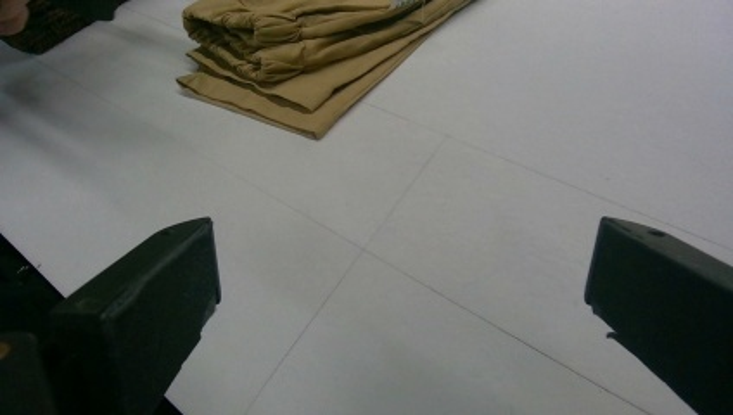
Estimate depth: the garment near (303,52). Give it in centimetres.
26.3

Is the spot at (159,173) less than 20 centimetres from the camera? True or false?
False.

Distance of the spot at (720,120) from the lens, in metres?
0.227

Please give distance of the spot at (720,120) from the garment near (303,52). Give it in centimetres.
26.7

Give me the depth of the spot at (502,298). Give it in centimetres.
18.1

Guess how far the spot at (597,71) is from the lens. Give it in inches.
10.2

